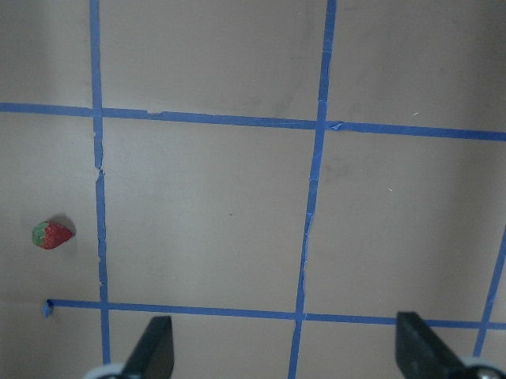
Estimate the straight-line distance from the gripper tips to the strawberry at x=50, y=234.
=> 33.7 centimetres
